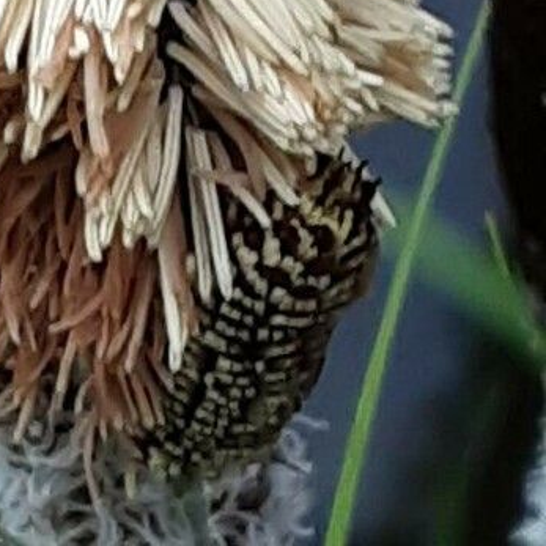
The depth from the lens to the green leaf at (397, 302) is 135 millimetres.
